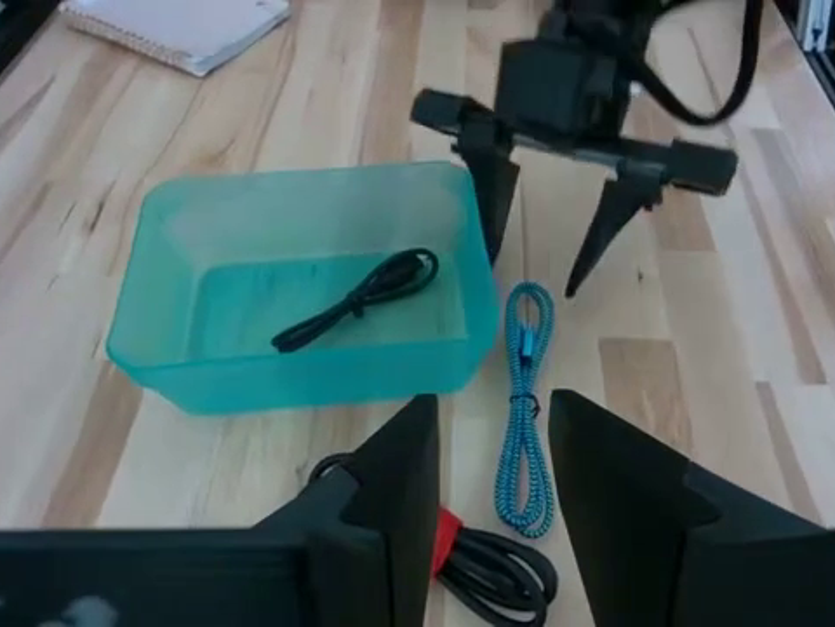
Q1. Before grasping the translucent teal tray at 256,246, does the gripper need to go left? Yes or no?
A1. Yes

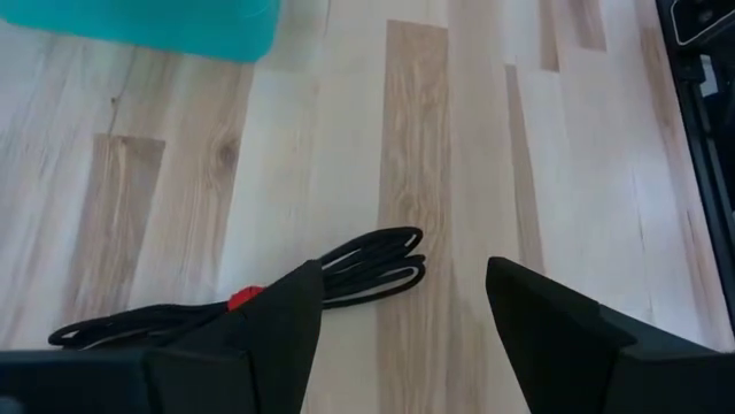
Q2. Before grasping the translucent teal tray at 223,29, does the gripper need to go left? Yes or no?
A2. Yes

